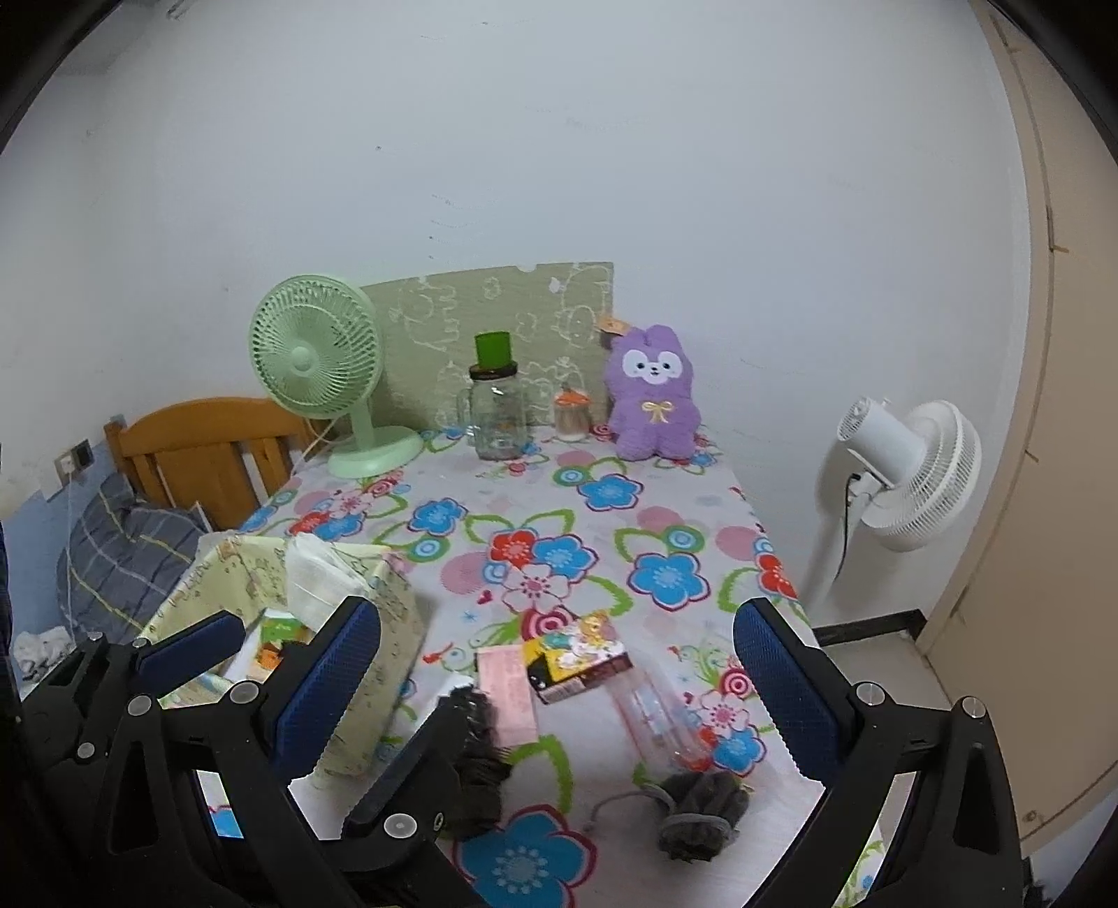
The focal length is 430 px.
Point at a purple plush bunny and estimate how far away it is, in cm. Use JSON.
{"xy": [650, 373], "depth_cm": 61.4}
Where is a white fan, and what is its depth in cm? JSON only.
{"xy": [922, 458], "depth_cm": 52.6}
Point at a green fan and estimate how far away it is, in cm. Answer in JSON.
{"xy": [316, 348], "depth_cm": 48.7}
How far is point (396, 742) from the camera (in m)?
0.26
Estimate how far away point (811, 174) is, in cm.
50.6
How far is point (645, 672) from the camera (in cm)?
30.6
